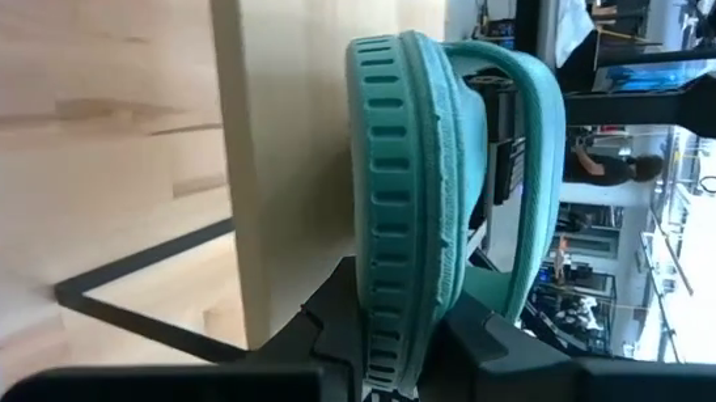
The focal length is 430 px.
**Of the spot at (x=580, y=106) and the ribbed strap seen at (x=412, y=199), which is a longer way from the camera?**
The spot at (x=580, y=106) is farther.

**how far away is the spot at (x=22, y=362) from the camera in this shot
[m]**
It's roughly 0.205 meters from the lens.

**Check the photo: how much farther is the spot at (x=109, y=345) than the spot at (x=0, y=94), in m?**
It's 0.058 meters farther away.

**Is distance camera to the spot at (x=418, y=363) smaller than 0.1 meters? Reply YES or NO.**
YES

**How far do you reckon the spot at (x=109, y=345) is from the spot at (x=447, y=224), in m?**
The distance is about 0.252 meters.

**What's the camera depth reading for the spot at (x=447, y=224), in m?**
0.073 meters or so.

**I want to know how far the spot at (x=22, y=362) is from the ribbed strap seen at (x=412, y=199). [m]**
I'd say 0.236 meters.

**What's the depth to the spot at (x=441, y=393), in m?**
The depth is 0.074 meters.

